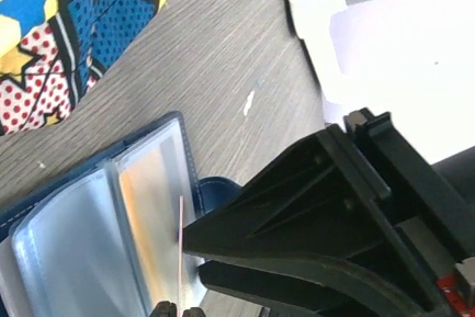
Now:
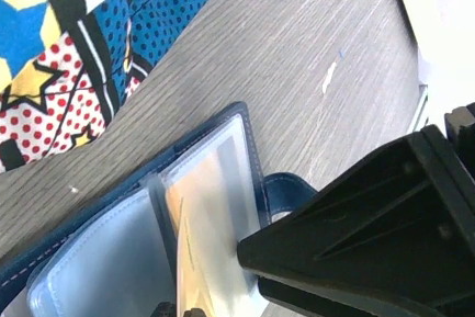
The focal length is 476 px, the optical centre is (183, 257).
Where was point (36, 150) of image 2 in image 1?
[15, 123]
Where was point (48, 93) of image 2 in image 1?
[28, 73]
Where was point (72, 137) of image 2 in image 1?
[44, 115]
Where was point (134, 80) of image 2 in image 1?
[92, 78]
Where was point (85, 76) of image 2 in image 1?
[58, 62]
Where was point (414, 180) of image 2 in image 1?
[322, 167]
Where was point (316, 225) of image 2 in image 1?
[246, 210]
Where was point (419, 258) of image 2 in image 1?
[331, 227]
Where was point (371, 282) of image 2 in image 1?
[294, 249]
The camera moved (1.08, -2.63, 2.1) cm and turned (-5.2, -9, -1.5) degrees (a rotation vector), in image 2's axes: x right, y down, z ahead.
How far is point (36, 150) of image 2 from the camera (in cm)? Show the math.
In image 1: (15, 123)
Lens distortion: small
With the camera's turn undone = (15, 123) rotated by (5.2, 9, 1.5) degrees = (96, 78)
Shift in y = 78 − 150 = -72 px
Pixels from centre = 78 − 257 = -179 px
Depth = (focal length × move down − pixels from centre × move ahead) / shift = (476 × (-2.63) − (-179) × 2.1) / (-72) = (-1251.88 − (-375.9)) / (-72) = -875.98 / (-72) = 12.2 cm
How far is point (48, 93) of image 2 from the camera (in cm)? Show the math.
In image 1: (28, 73)
Lens distortion: small
With the camera's turn undone = (28, 73) rotated by (5.2, 9, 1.5) degrees = (108, 26)
Shift in y = 26 − 93 = -67 px
Pixels from centre = 26 − 257 = -231 px
Depth = (focal length × move down − pixels from centre × move ahead) / shift = (476 × (-2.63) − (-231) × 2.1) / (-67) = (-1251.88 − (-485.1)) / (-67) = -766.78 / (-67) = 11.4 cm
